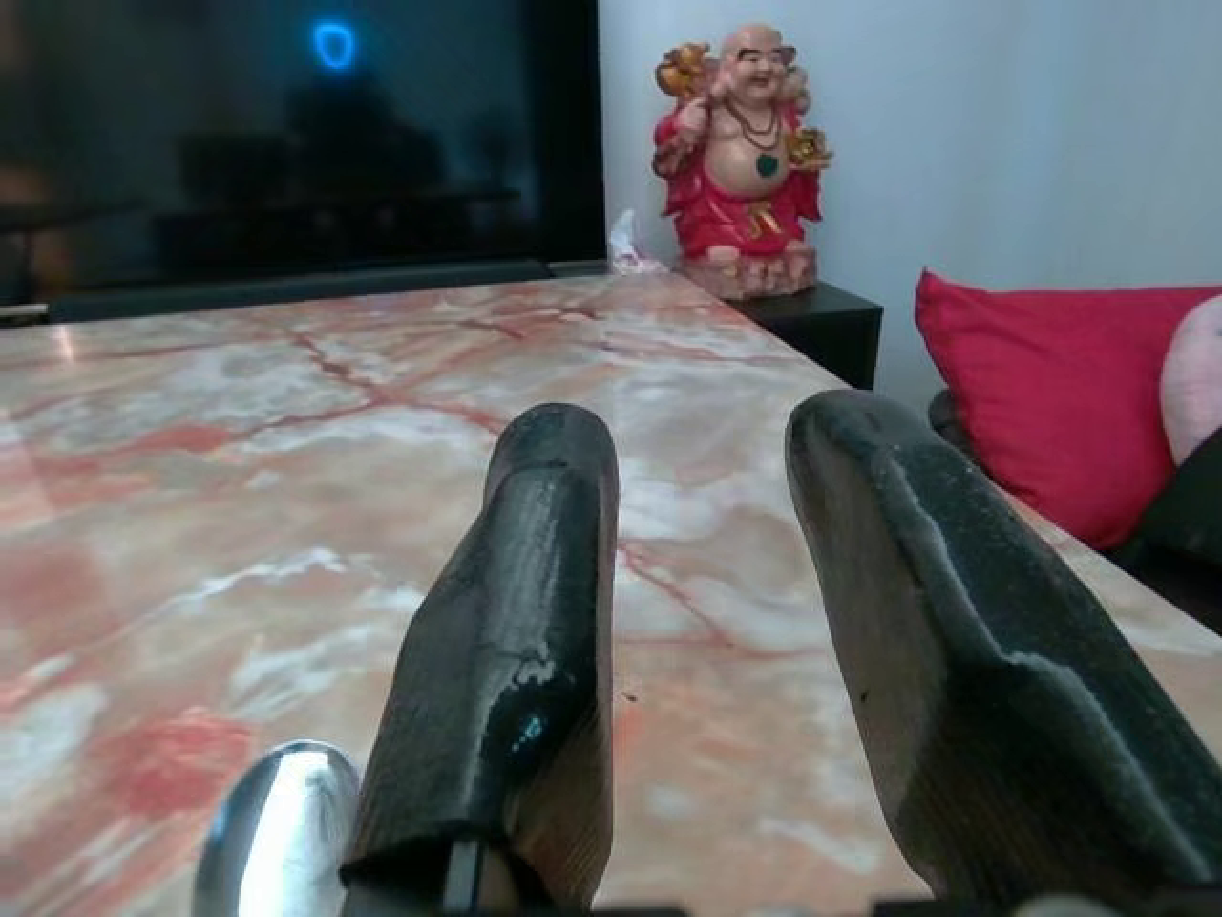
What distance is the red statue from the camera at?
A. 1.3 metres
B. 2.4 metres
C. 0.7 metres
A.

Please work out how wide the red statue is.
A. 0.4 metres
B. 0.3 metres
B.

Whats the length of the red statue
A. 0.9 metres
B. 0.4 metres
B.

